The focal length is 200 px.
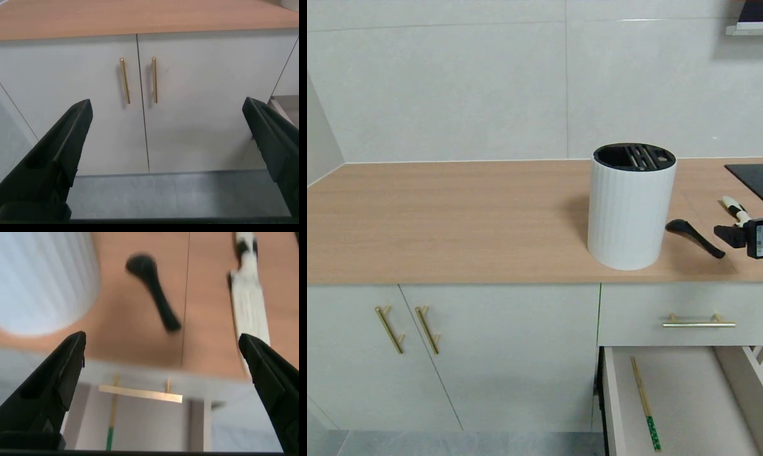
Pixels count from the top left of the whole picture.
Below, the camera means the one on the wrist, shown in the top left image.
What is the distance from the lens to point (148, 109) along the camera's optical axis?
0.642 m

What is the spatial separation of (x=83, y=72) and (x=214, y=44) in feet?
1.123

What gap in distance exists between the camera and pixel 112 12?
1.757ft

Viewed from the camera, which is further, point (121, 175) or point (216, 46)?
point (121, 175)

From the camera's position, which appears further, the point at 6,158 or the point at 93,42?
the point at 6,158

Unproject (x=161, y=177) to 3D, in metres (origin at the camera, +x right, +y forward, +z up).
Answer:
(0.056, 1.003, -0.326)

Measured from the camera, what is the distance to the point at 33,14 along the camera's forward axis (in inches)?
21.35

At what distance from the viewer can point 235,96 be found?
0.619 metres

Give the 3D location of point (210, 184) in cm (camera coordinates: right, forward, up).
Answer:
(29.5, 96.8, -35.1)

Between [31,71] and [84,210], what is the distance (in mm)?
668

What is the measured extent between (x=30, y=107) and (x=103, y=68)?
275 mm

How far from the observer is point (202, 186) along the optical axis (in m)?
0.961

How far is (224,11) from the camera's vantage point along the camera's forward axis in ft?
1.745

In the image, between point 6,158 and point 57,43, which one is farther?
point 6,158

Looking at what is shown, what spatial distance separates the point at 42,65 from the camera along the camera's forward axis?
1.704 feet

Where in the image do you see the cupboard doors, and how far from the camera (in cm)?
(204,118), 68.2 cm

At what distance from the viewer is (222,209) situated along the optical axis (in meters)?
0.886

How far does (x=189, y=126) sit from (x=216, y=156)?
0.243m
